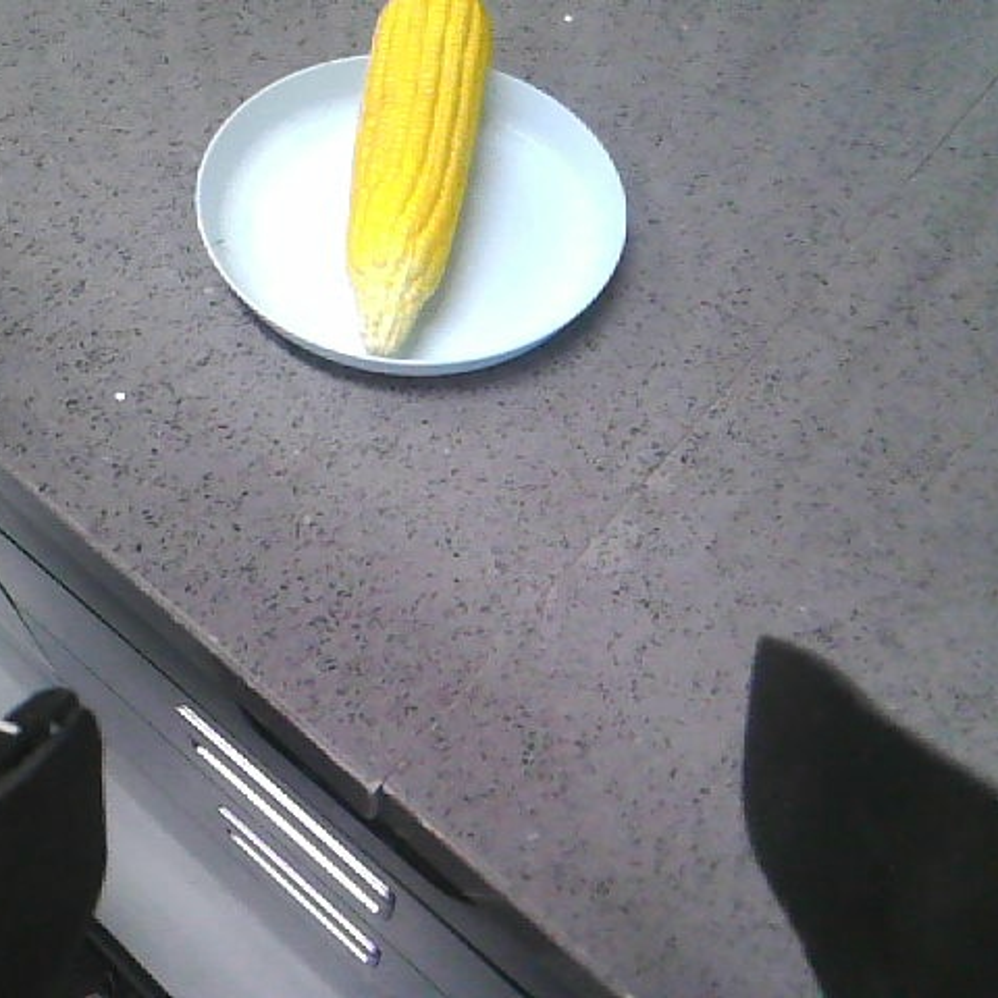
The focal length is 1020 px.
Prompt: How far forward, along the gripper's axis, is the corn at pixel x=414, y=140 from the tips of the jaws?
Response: 33.4 cm

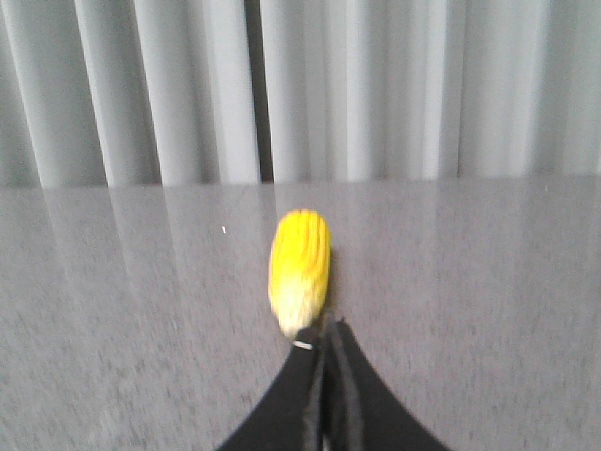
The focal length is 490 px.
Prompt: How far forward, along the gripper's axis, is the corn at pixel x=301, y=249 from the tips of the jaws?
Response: 26.1 cm

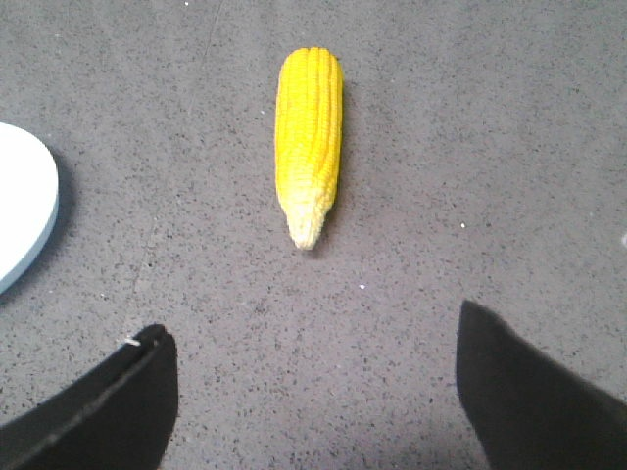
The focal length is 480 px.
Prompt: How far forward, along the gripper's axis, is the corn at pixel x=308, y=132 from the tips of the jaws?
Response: 23.8 cm

